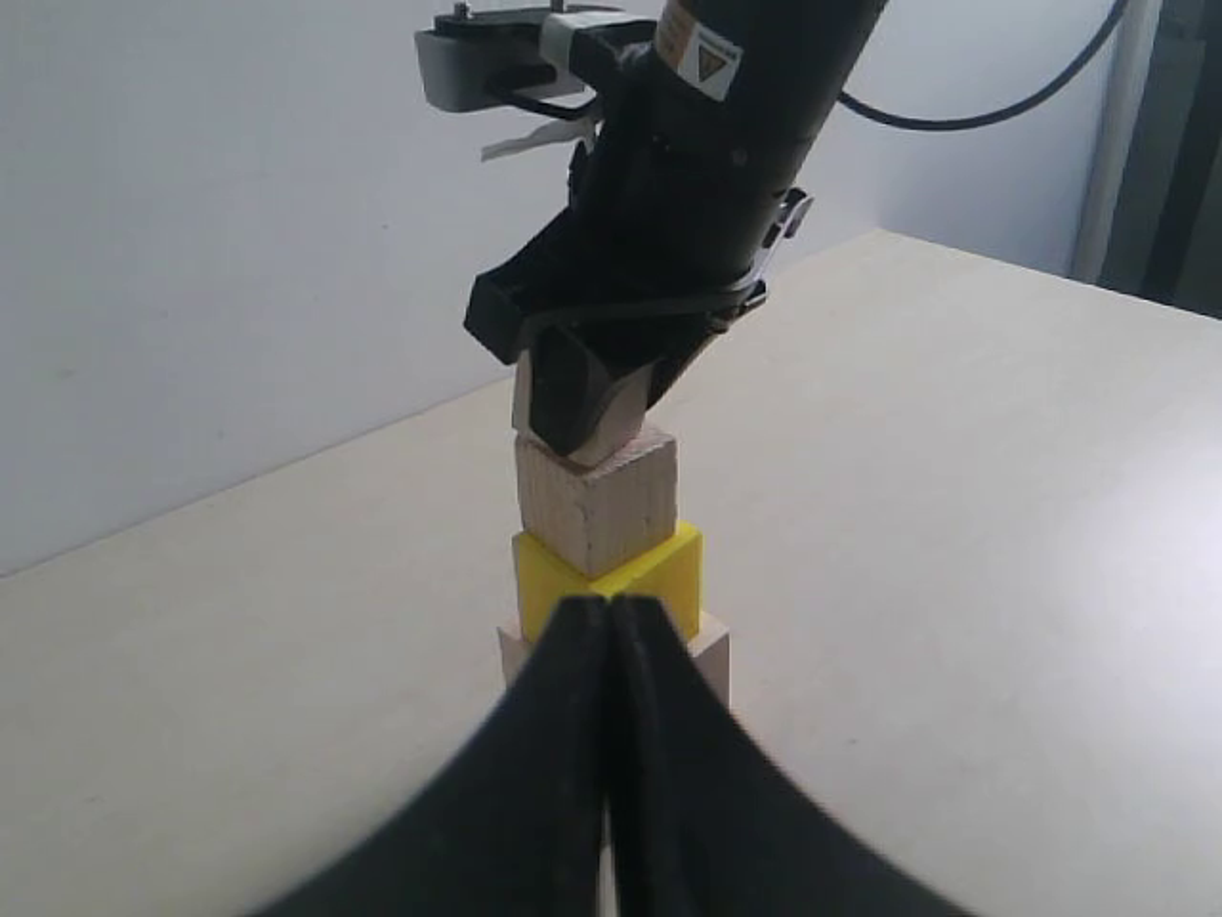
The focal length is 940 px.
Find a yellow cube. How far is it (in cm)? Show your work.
Location: (663, 574)
Edge pixels: (518, 581), (699, 581)
Apparent size = 699 - 518 = 181 px
True size ≈ 8.2 cm
Depth = focal length × true size / apparent size = 940 × 8.2 / 181 = 42.6 cm
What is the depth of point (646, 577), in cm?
39.3
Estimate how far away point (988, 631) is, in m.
0.547
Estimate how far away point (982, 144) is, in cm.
121.2
